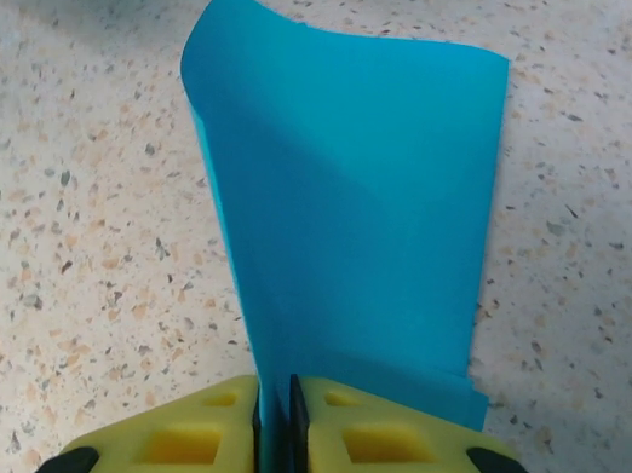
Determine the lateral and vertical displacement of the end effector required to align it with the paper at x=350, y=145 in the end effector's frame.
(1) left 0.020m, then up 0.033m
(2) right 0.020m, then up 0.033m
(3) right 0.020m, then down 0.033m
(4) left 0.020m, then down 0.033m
(2)
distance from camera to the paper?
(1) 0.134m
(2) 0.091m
(1)
